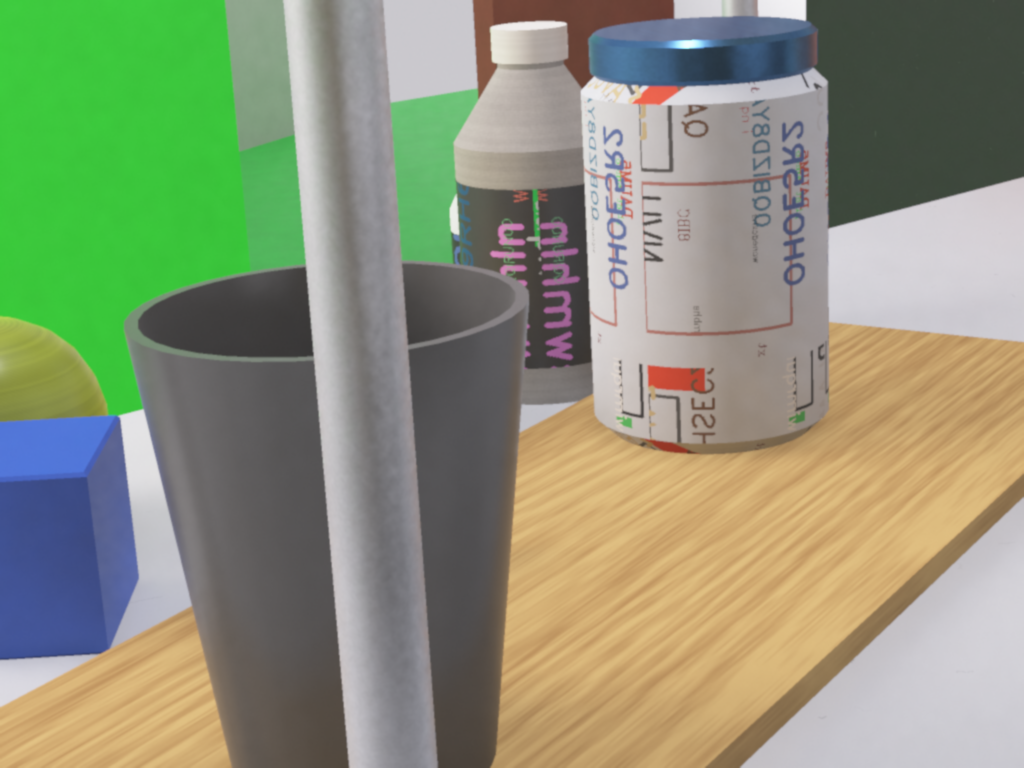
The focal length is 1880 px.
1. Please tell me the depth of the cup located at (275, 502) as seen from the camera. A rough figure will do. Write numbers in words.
Fifteen inches.
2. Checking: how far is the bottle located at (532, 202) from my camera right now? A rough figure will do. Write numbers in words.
Twenty-nine inches.
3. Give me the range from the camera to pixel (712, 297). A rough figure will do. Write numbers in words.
Twenty-five inches.
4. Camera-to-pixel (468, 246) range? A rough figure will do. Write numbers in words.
Twenty-nine inches.
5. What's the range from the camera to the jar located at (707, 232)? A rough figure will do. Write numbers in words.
Twenty-five inches.
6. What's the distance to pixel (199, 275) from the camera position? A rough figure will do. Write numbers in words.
Seventy-nine inches.
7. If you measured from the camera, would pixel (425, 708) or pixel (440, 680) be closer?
Pixel (425, 708).
